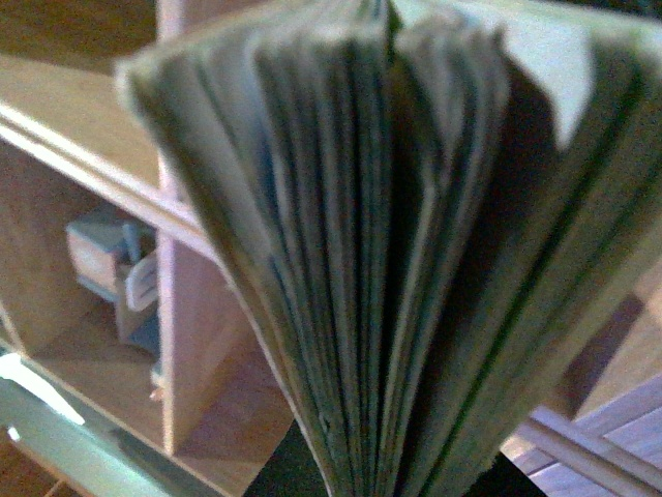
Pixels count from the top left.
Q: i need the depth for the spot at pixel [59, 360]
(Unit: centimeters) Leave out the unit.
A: 76.4
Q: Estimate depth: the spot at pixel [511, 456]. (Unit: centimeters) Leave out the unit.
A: 31.6
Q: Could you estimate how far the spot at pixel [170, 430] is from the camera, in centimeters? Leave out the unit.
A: 60.0
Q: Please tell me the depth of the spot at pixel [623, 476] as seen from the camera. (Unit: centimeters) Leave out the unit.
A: 27.0
